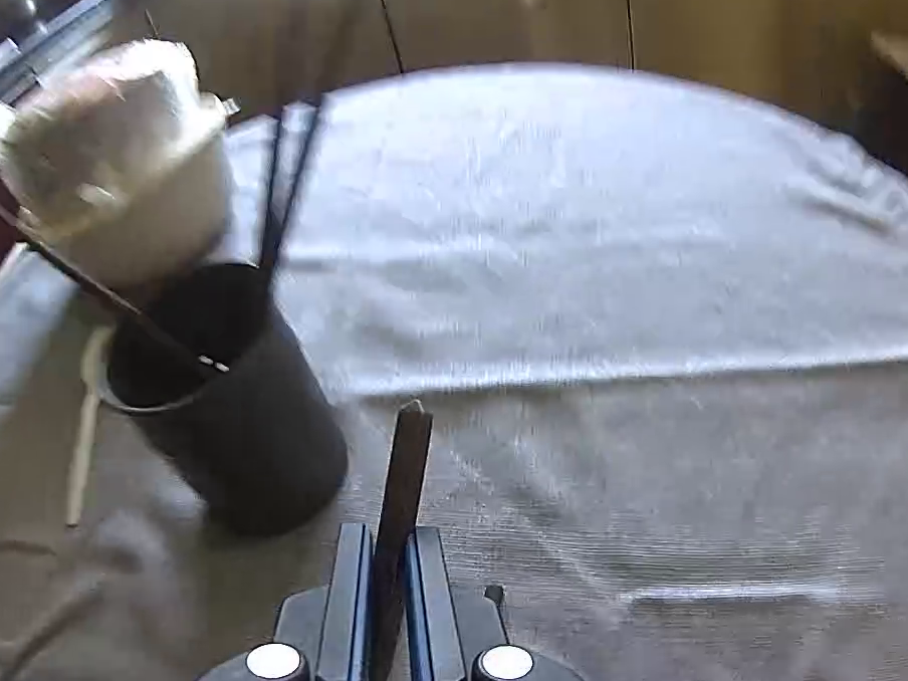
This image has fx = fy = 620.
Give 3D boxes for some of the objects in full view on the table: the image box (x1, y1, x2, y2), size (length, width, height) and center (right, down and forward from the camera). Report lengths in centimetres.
1. black cup: [105, 263, 348, 536]; [7.8, 7.5, 9.8]; [-9.5, 3.2, 25.4] cm

